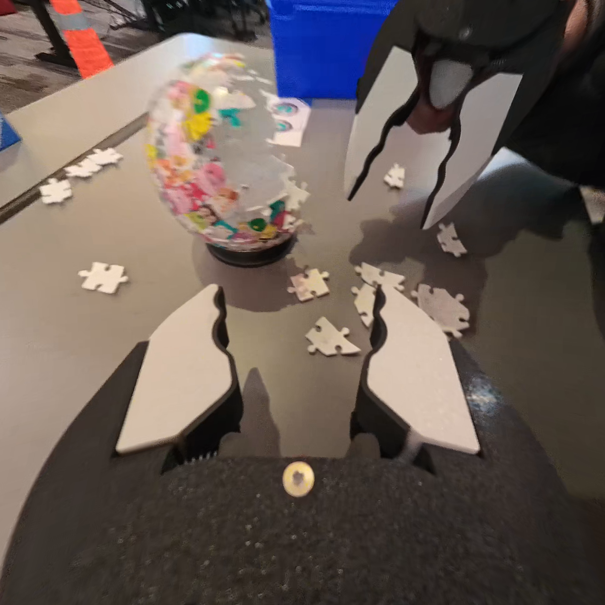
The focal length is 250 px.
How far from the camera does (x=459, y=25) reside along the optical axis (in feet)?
0.47

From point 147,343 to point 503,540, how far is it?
9.9 centimetres

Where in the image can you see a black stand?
(252, 253)

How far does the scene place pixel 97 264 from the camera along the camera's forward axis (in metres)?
0.22

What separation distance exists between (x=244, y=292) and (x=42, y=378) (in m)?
0.15

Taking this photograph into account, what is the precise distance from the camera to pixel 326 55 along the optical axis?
1.231 feet

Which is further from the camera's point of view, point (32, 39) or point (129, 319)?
point (32, 39)

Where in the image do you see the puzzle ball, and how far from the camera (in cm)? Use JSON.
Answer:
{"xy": [203, 157], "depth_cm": 14.1}

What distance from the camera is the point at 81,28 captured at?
121.3 centimetres

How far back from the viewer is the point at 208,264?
0.23 m

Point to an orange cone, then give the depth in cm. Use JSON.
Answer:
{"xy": [85, 39], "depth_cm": 124.2}

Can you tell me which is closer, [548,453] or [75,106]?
[548,453]

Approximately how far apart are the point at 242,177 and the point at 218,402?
128mm

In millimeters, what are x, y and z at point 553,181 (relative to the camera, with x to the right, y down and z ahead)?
(330, -160, 334)

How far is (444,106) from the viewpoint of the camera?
0.19 m

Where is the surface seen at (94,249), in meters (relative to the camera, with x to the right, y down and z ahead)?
(-0.194, -0.050, 0.237)

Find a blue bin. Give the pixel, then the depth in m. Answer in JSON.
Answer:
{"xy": [317, 49], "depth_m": 0.367}

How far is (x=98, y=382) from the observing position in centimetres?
17.7

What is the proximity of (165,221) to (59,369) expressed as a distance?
6.17 inches

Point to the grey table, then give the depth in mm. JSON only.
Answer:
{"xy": [82, 343], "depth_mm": 190}

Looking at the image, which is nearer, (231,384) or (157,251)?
(231,384)

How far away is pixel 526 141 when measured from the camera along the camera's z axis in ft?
0.85
